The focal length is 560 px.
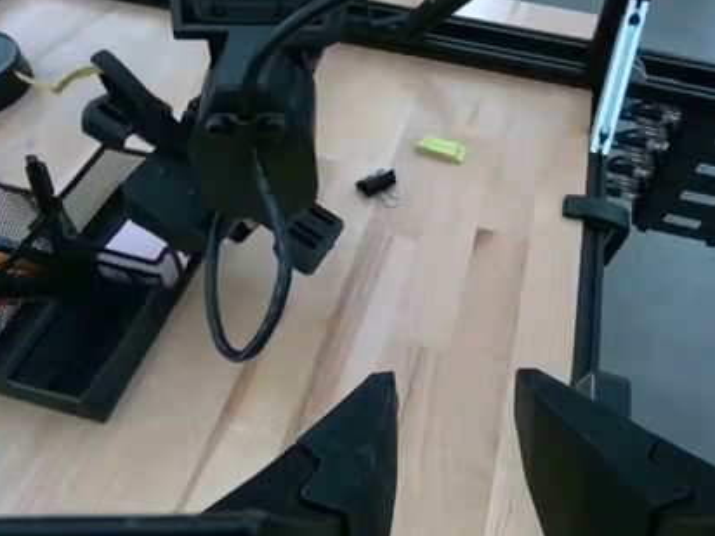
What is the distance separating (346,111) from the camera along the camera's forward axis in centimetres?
59.8

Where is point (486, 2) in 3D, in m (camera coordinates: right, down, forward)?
(0.172, -0.350, 0.741)

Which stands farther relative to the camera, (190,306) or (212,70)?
(190,306)

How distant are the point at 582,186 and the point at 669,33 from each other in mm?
2295

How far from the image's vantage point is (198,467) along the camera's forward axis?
1.194 ft

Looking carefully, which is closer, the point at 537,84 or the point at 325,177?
the point at 325,177

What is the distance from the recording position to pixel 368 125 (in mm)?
584

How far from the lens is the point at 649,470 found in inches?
2.46

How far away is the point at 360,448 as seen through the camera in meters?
0.072

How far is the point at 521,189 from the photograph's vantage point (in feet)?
1.723

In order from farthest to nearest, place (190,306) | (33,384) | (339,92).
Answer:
(339,92)
(190,306)
(33,384)

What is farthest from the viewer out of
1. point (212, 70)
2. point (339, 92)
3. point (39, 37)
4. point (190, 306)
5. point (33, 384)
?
point (39, 37)

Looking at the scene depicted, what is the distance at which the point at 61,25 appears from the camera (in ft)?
2.297

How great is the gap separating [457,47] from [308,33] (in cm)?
42.1

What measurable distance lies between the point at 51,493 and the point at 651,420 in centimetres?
129.4

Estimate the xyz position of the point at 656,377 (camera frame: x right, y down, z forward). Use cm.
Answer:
(74.7, 27.2, 133.3)

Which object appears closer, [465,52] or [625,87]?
[625,87]

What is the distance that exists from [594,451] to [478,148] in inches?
20.60

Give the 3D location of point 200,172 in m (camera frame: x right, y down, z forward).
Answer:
(-0.073, -0.044, 0.270)

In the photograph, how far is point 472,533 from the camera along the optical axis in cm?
33.4

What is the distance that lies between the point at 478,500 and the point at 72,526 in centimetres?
35.0

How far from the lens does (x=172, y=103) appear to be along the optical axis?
1.987ft

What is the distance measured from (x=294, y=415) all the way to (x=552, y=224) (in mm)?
283
